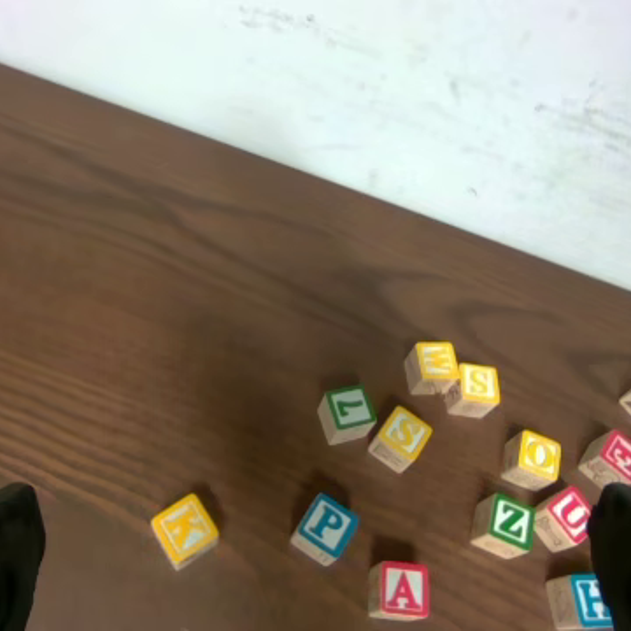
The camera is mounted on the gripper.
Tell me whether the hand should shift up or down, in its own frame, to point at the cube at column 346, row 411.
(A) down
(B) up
A
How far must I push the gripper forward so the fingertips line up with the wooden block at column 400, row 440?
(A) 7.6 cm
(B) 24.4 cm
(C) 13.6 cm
B
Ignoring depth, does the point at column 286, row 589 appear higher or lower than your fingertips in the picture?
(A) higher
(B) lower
B
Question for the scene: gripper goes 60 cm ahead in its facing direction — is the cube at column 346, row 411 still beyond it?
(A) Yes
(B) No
B
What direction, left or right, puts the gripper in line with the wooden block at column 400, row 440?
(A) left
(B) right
B
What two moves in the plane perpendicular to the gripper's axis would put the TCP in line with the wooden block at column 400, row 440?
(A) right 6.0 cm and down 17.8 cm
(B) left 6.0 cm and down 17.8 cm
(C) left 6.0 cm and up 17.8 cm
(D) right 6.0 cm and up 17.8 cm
A
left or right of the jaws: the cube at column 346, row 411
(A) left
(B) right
B
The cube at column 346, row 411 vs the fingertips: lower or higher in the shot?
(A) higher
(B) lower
A
